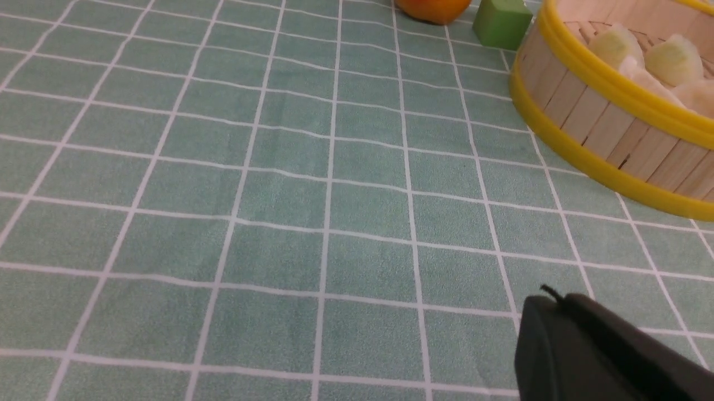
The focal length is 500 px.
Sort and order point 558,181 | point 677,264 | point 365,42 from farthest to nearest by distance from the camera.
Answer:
point 365,42 > point 558,181 > point 677,264

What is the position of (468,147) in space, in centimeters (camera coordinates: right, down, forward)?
(7.3, -4.0, 33.9)

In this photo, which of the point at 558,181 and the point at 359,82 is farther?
the point at 359,82

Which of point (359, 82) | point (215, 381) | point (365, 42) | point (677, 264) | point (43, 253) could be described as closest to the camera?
point (215, 381)

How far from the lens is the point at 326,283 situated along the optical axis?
0.798ft

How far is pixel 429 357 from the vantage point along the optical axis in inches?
8.95

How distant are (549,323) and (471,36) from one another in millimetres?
399

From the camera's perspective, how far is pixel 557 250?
0.947 feet

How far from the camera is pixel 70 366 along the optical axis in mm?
196

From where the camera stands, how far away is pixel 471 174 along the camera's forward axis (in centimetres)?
32.1

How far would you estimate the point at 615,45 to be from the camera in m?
0.386

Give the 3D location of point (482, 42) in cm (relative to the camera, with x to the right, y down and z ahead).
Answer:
(10.8, -14.5, 44.4)

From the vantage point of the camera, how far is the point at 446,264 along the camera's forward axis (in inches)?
10.46

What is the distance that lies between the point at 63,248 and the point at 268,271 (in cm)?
9.2

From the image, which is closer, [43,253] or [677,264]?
[43,253]

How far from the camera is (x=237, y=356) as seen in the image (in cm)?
21.1

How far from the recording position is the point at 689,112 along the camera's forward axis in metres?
0.293

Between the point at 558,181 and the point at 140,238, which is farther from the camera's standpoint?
the point at 558,181

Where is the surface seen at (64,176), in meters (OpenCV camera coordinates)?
(-0.151, -0.016, 0.259)

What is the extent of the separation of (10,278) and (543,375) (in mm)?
219

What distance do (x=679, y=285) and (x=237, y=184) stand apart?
0.256 metres

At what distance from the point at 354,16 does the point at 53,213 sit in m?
0.294

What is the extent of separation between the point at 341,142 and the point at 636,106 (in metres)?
0.179
